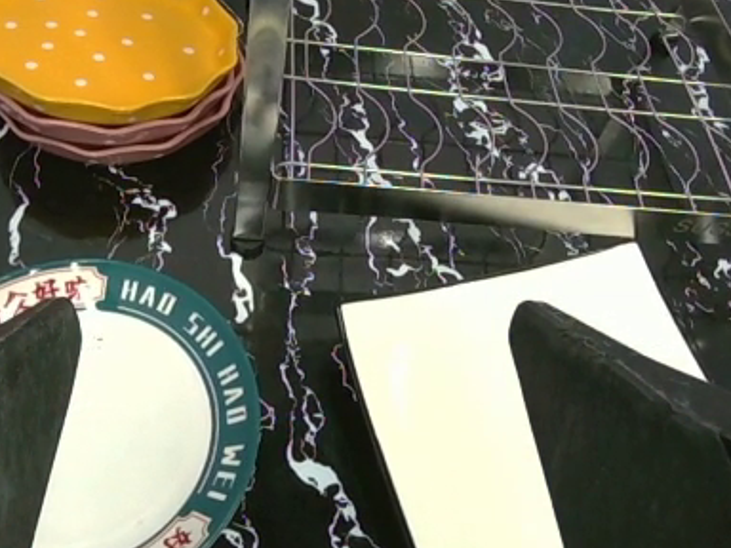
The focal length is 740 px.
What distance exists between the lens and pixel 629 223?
1.599 ft

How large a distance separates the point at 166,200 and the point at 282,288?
105 mm

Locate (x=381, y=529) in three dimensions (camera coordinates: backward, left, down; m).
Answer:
(-0.413, -0.008, 0.138)

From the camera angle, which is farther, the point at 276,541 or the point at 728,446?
the point at 276,541

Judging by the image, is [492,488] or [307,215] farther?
[307,215]

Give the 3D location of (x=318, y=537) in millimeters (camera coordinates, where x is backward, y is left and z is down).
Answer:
(-405, 26, 140)

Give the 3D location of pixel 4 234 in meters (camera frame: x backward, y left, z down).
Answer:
(-0.465, 0.235, -0.025)

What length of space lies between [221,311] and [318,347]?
6.5 cm

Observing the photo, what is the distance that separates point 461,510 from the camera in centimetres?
39.6

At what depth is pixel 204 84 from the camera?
0.489m

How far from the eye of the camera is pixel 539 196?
0.571 metres

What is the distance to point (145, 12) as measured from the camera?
0.549m

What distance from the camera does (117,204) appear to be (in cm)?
49.5

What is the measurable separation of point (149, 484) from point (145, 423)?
1.35 inches

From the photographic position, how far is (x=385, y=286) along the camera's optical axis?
0.499 m

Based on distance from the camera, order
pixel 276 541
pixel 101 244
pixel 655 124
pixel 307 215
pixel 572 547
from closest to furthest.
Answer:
pixel 572 547 < pixel 276 541 < pixel 101 244 < pixel 307 215 < pixel 655 124

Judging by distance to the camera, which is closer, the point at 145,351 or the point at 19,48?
the point at 145,351

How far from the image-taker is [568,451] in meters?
0.128

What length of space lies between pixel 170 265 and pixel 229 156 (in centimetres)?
10.3

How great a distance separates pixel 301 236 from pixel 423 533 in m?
0.212

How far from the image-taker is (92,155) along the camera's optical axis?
0.484 m

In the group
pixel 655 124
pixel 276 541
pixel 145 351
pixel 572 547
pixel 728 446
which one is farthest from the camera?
pixel 655 124
